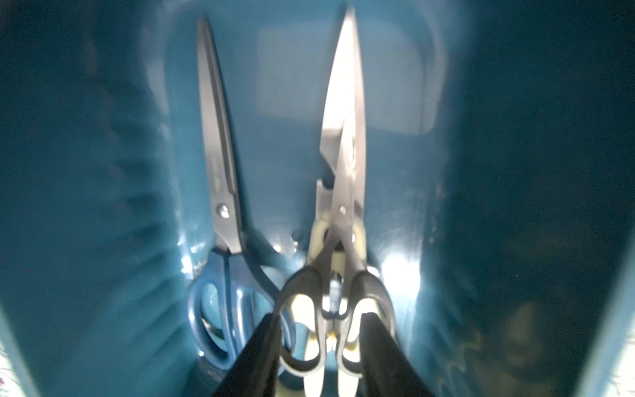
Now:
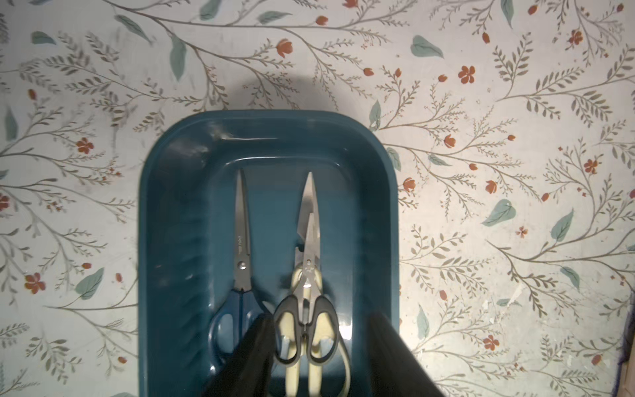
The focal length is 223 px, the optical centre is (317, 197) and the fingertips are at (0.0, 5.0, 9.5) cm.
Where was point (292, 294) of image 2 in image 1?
[312, 265]
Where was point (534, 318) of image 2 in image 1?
out of view
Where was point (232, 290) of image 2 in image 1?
[213, 250]
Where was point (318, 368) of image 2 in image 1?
[353, 377]
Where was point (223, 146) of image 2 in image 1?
out of view
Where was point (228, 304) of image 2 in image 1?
[209, 271]
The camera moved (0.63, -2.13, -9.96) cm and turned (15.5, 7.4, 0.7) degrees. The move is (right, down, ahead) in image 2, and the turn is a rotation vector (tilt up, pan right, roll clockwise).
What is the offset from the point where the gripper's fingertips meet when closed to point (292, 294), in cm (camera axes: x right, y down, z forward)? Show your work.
Same point in image 1: (312, 265)
Lens distortion: small
Without the rotation = (312, 265) rotated by (-15.5, -7.4, -0.7) degrees = (281, 341)
Shift in y = 341 - 294 = 47 px
Pixels from centre = 341 - 197 = 144 px
Depth = (focal length × move down - pixels from centre × move ahead) / shift = (223 × (-2.13) - 144 × (-9.96)) / 47 = (-474.99 - (-1434.24)) / 47 = 959.25 / 47 = 20.4 cm
Right of the camera ≈ -2.2 cm
Down from the camera ≈ 8.3 cm
Offset = (right, down, depth) - fingertips = (-2.2, 8.3, 20.4) - (0.0, 5.0, 9.5) = (-2.2, 3.3, 10.9) cm
Between the fingers? no
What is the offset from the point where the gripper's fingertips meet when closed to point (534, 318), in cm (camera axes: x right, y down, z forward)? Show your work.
Same point in image 1: out of view, so can't triangulate
Depth by eye ≈ 20.9 cm
Right of the camera ≈ 20.5 cm
Down from the camera ≈ 10.7 cm
Offset = (right, down, depth) - fingertips = (20.5, 10.7, 20.9) - (0.0, 5.0, 9.5) = (20.5, 5.7, 11.4) cm
Between the fingers? no
